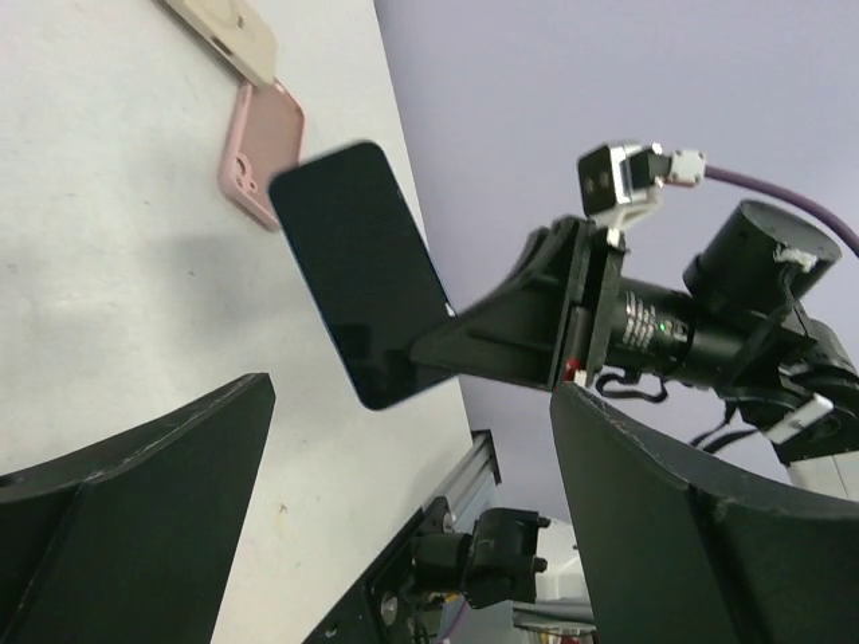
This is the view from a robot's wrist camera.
fingertip distance (the cream phone case located at (x=231, y=26)) ... 42.7 centimetres
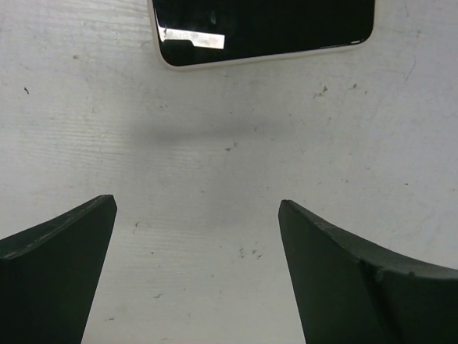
fingertip distance (the phone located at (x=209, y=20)) ... 12.1 centimetres
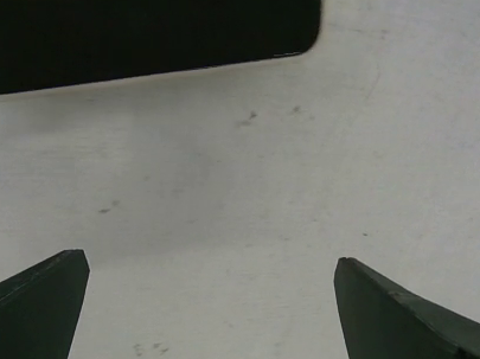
fingertip distance (the phone located at (x=58, y=1)) ... 10.6 centimetres
